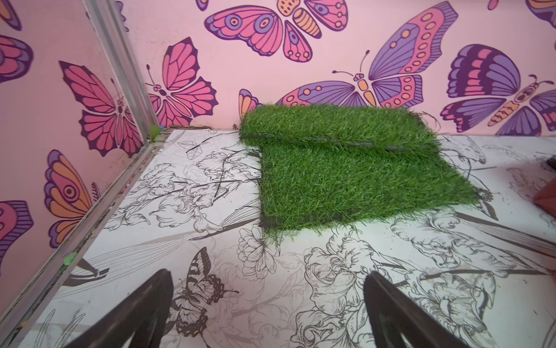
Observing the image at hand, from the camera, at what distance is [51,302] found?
0.183 metres

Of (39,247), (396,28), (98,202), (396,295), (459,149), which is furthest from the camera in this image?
(459,149)

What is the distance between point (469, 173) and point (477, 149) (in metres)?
0.097

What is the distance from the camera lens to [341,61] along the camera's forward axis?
386mm

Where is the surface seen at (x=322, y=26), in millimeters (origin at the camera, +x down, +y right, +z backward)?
(-248, 79, -351)

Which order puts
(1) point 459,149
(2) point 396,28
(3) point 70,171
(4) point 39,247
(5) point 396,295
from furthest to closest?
(1) point 459,149 > (2) point 396,28 > (3) point 70,171 > (4) point 39,247 > (5) point 396,295

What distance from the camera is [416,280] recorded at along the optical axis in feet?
0.718

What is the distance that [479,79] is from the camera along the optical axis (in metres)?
0.411

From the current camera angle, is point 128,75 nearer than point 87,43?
No

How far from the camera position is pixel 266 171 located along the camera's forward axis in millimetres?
315

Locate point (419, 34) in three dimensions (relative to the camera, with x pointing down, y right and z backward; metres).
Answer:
(-0.237, 0.255, -0.363)

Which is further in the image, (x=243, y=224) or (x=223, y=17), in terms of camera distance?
(x=223, y=17)

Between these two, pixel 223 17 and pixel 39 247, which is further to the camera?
pixel 223 17

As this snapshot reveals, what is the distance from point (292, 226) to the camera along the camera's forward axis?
9.83 inches

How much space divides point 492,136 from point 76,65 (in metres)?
0.790

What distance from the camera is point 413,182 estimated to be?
0.314m

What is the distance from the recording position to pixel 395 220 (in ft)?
0.897

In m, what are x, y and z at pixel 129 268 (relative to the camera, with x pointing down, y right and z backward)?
(0.098, -0.165, -0.210)

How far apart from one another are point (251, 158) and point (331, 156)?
0.472ft

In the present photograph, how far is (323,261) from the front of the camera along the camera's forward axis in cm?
22.8

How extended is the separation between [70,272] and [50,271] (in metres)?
0.060

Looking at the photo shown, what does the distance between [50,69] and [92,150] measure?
117mm

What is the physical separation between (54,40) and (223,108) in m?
0.264
